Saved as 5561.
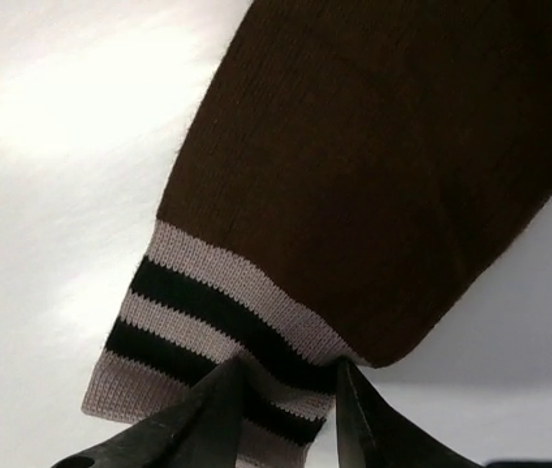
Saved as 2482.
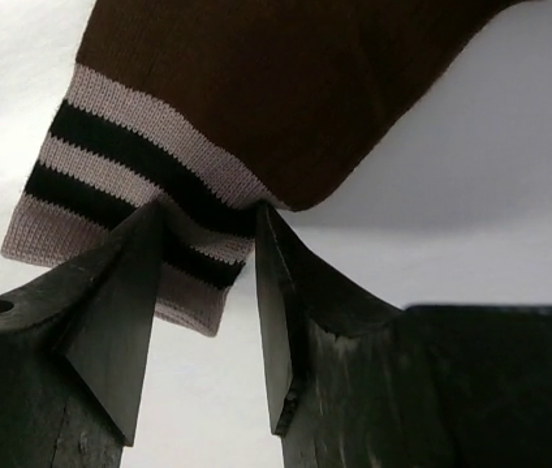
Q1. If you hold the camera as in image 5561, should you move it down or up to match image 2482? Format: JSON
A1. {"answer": "down"}

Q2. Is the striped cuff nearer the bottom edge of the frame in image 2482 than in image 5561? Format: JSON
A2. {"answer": "no"}

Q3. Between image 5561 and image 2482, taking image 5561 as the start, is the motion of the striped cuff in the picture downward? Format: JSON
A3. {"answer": "no"}

